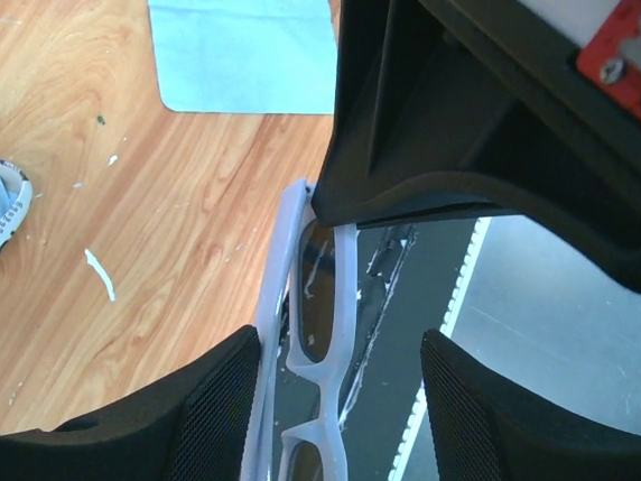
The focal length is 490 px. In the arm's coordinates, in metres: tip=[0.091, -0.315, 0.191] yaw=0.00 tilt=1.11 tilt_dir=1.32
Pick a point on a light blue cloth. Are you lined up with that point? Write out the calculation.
Light blue cloth: at (245, 51)
Going straight down, the gripper lands at: (336, 334)
Error right in the picture ~ 0.007 m (as if seen from straight overhead; perspective puts the point's pixel left of the landing spot)
Error up in the picture ~ 0.209 m
Picture right, in the arm's axes = (cos(yaw), sin(yaw)) = (cos(0.00), sin(0.00)) = (1.000, 0.000)
Picture up, in the arm's axes = (-sin(yaw), cos(yaw)) = (0.000, 1.000)
Move = error right * picture right + error up * picture up = 0.007 * (1.000, 0.000) + 0.209 * (0.000, 1.000) = (0.007, 0.209) m
New position = tip + move = (0.091, -0.315) + (0.007, 0.209) = (0.098, -0.106) m
Distance to move = sqrt(0.007**2 + 0.209**2) = 0.209 m
Lined up (within 0.02 m)? 0.209 >= 0.02, so no
